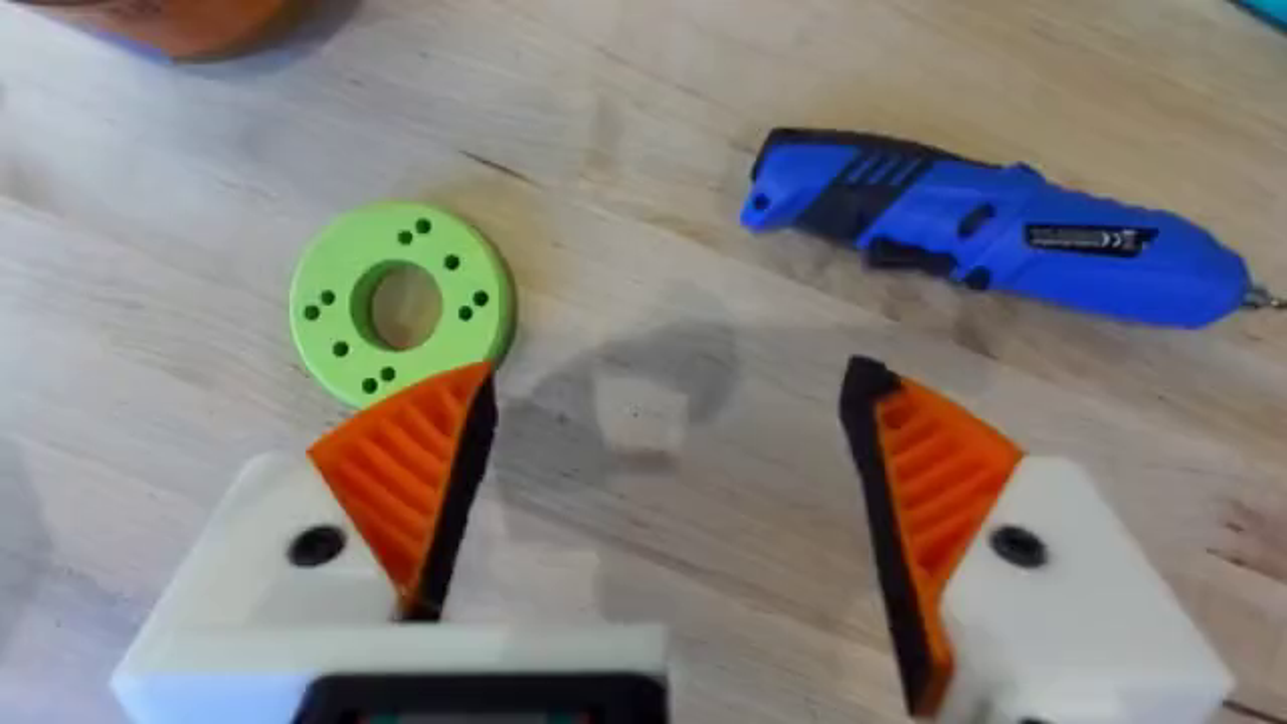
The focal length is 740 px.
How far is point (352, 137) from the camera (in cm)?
32.3
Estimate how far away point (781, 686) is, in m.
0.32
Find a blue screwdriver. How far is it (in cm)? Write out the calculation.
Pixel: (1006, 210)
Edges: (1005, 292), (1032, 170)
Apparent size = √((1032 − 1005)² + (292 − 170)²) = 125 px
True size ≈ 4.8 cm
Distance from the camera = focal length × true size / apparent size = 740 × 4.8 / 125 = 28.4 cm
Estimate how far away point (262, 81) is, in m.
0.32
